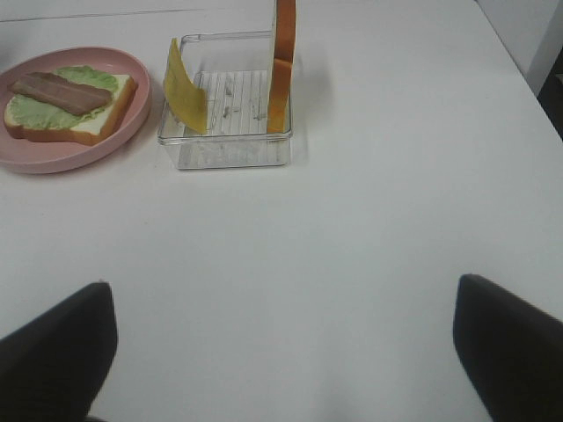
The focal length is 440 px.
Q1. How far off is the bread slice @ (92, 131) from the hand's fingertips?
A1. 423 millimeters

